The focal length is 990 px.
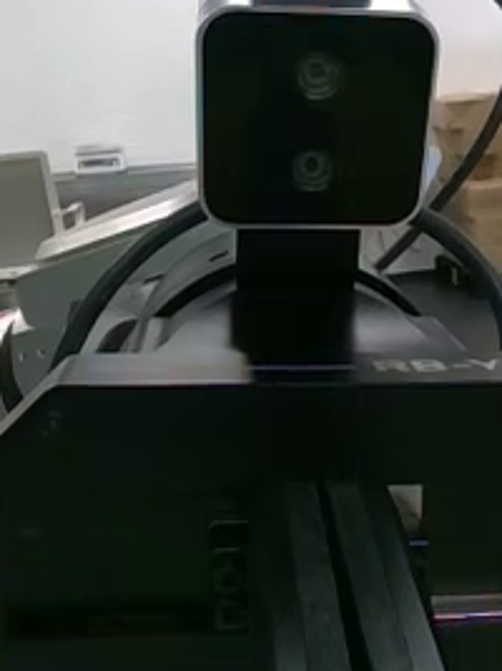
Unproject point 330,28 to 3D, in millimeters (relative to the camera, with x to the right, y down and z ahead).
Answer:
(13, -51, 161)

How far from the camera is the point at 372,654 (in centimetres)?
12.8

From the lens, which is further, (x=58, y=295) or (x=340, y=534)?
(x=58, y=295)

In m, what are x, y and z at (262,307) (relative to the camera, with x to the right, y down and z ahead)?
(0.003, -0.006, 0.212)

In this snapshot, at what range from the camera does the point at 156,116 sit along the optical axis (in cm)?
494.0

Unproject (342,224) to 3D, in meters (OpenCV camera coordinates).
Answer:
(0.017, -0.021, 0.183)

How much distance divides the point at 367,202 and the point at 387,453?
0.046 m

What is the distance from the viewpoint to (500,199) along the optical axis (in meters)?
4.853

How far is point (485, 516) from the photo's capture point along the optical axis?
0.172 metres

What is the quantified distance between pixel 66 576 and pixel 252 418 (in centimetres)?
4.2

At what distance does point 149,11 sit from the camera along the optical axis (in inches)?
190.59

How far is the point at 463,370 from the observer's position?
0.563ft

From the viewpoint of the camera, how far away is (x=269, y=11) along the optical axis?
0.160 m

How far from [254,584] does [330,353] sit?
4.5 centimetres

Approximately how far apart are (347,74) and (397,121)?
1.3 cm

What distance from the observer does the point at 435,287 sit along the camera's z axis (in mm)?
5397

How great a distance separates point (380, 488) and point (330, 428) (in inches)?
0.55

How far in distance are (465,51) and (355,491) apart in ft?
17.036

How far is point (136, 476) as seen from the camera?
6.63 inches
